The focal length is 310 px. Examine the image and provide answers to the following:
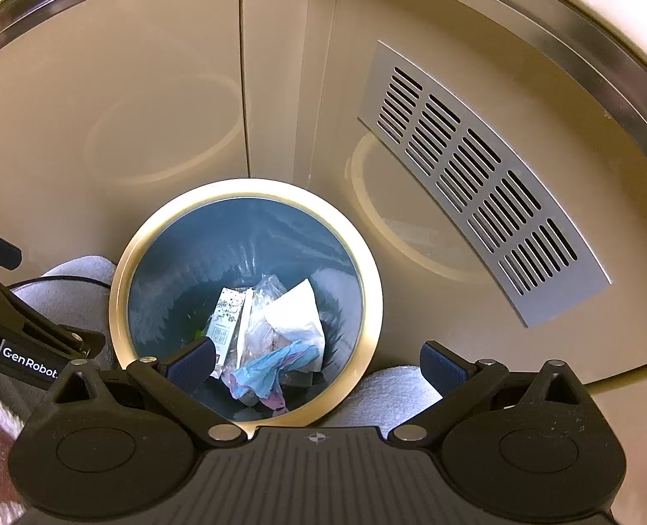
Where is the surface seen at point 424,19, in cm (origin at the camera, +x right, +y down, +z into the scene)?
(7.8, -18.6, 17.5)

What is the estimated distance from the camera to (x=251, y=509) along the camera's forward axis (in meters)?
0.038

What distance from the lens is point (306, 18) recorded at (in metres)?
0.235

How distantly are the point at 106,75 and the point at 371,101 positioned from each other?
0.247 m

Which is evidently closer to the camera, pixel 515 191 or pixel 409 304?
pixel 515 191

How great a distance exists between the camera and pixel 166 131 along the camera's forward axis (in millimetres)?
261

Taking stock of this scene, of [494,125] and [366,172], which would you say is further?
[366,172]

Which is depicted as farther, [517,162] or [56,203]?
[56,203]

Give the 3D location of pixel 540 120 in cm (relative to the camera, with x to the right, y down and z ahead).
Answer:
(13.7, -9.1, 14.8)

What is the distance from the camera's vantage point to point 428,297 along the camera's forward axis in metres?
0.344

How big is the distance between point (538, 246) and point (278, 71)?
0.290 metres

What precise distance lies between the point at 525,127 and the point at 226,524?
0.235 metres

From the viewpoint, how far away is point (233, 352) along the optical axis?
39.1 cm

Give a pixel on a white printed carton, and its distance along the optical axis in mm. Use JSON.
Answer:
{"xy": [226, 317], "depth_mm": 407}

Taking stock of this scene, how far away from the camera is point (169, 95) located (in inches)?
9.05

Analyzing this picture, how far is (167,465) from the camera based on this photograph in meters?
0.044

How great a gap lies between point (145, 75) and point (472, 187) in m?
0.288

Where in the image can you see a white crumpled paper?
(298, 317)

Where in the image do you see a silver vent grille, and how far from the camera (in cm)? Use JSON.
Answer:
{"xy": [481, 183], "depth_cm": 21.8}

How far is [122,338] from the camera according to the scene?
230 millimetres
